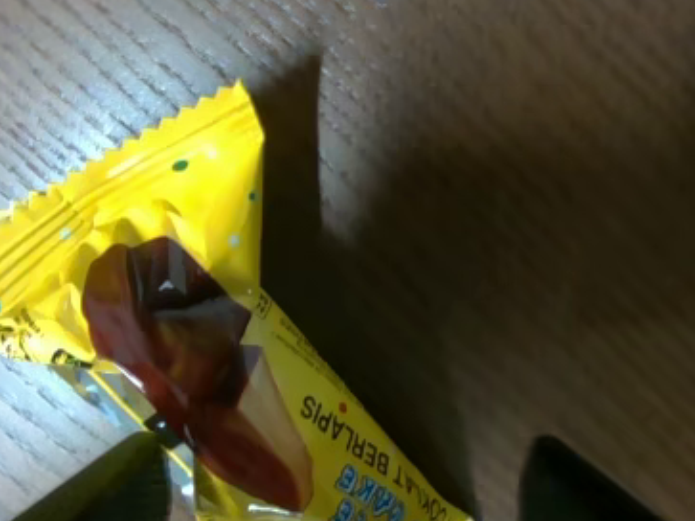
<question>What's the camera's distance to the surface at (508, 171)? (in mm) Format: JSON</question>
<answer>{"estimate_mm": 108}</answer>
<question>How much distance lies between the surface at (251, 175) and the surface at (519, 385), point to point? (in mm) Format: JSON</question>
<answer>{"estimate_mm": 67}</answer>
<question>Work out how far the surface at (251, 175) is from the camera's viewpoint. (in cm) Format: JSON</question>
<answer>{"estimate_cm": 10}</answer>
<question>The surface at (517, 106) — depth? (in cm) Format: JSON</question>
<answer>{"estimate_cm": 10}</answer>
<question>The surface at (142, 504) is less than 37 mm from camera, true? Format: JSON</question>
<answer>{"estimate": false}</answer>
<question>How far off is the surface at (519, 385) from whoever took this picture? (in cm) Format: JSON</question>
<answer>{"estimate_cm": 12}</answer>
